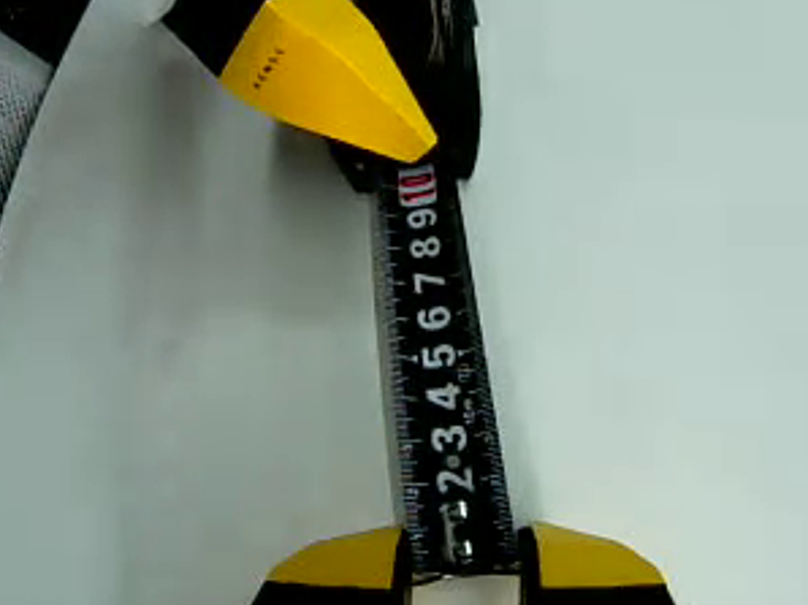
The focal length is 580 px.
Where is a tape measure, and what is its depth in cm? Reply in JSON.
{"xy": [456, 522], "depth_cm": 10.7}
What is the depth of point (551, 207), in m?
0.166
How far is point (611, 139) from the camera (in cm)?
17.5
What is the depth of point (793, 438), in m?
0.128
